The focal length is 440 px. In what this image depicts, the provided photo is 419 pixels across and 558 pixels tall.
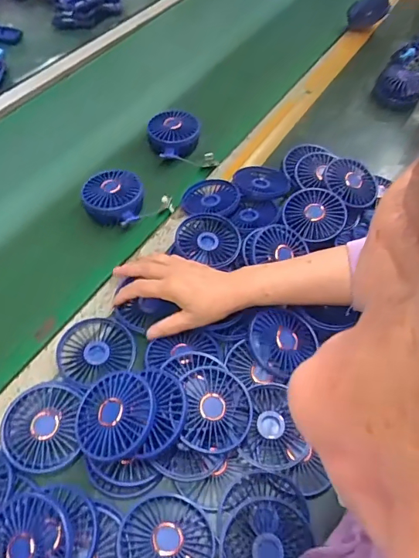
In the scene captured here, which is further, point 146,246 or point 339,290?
point 146,246

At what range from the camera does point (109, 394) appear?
46.0 cm

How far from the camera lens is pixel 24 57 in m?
0.884

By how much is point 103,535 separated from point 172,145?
540 mm

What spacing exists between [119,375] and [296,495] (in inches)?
8.54

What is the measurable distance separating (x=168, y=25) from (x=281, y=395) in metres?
0.947

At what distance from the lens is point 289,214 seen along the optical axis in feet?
2.034

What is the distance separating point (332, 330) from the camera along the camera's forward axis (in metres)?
0.530

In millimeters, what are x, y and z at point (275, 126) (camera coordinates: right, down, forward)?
(120, -278, 807)

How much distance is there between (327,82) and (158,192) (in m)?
0.435

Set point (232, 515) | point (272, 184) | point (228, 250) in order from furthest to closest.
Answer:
1. point (272, 184)
2. point (228, 250)
3. point (232, 515)

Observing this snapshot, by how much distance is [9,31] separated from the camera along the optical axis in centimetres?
91.4

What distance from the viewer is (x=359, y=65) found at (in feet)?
3.026

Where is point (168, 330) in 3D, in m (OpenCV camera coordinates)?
(-0.048, 0.060, 0.520)

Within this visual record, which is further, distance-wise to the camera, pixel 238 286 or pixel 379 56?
pixel 379 56

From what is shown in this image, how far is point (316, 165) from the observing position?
2.258 ft

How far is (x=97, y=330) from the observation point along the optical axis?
547mm

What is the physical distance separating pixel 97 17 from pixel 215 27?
11.74 inches

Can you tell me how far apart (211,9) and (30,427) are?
1065 millimetres

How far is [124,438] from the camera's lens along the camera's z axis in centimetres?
42.4

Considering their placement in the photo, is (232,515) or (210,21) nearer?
(232,515)

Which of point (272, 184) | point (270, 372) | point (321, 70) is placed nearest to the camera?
point (270, 372)

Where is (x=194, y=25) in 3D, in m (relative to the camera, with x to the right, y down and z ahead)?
(-0.037, -0.630, 1.098)
